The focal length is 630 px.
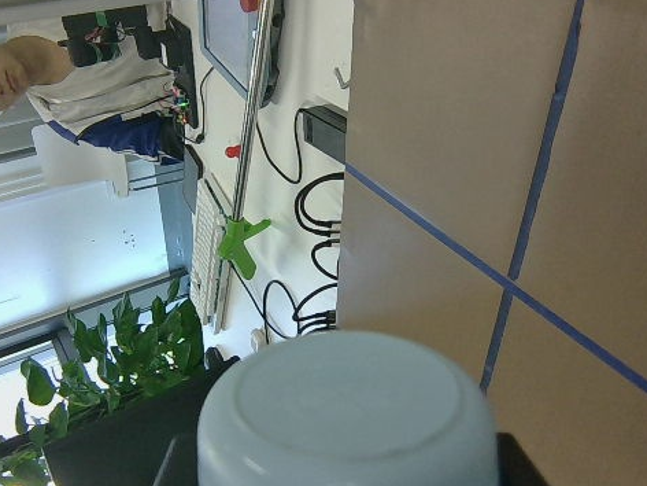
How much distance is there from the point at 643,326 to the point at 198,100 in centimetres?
93.8

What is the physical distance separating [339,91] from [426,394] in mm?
702

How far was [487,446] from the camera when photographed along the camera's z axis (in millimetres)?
117

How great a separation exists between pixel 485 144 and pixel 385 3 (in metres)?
0.16

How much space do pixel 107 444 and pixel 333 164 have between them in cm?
52.2

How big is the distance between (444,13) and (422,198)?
17.1 centimetres

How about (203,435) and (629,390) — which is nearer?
(203,435)

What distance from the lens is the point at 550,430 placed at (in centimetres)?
55.5

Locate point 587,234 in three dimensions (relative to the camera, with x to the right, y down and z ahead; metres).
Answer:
(0.187, -0.006, 0.456)

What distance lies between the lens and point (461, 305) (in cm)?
60.4

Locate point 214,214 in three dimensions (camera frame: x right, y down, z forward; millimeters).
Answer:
(-211, -55, 1220)

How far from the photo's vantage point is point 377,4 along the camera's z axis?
0.56 m

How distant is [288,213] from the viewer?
100.8 cm

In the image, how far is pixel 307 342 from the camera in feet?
0.44

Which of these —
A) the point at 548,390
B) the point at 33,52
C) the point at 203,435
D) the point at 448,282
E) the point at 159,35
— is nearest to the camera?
the point at 203,435

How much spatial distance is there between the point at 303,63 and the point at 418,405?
0.77 metres

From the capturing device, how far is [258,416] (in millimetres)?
114

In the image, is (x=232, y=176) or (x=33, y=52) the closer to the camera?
(x=232, y=176)

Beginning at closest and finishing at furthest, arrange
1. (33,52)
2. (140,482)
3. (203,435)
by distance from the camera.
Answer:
(203,435) → (140,482) → (33,52)

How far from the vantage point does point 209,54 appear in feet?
3.33

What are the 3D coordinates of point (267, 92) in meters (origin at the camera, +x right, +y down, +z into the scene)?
(-0.082, -0.220, 0.924)

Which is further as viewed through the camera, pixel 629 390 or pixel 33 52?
pixel 33 52

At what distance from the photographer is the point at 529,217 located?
0.50 m
